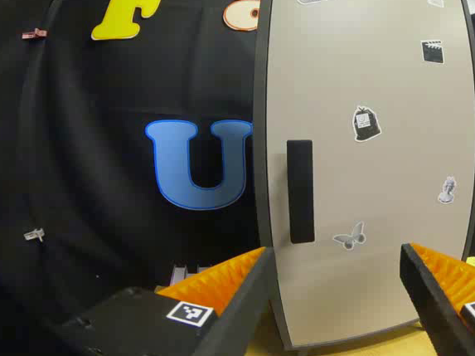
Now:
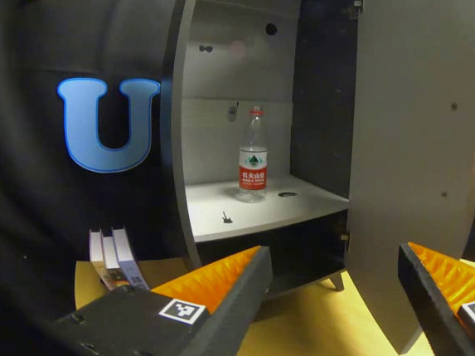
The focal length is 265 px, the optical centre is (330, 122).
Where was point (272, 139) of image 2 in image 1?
hidden
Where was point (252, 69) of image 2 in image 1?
hidden
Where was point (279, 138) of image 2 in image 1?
hidden
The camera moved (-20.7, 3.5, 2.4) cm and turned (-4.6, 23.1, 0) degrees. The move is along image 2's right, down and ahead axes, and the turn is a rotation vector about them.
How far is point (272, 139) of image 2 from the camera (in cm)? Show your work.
In image 1: hidden, so can't triangulate
Depth by eye ≈ 75.0 cm
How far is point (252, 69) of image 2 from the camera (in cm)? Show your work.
In image 1: hidden, so can't triangulate
Depth by eye ≈ 70.2 cm
